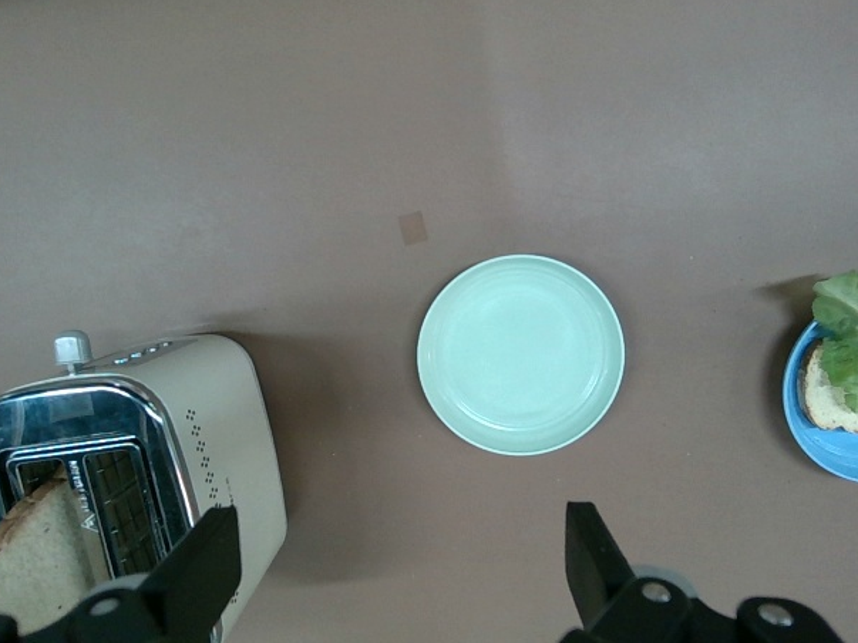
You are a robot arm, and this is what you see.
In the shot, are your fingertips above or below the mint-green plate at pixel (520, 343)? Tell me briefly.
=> In the shot, the fingertips are below the mint-green plate at pixel (520, 343).
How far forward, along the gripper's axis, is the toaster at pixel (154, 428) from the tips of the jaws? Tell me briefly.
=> Something like 0.225 m.
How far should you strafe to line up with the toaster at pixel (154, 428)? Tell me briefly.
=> Estimate: 0.196 m left.
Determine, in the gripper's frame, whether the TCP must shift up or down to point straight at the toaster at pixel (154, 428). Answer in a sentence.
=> It's down.
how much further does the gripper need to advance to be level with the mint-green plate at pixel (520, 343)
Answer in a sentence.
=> I'd say 0.384 m.
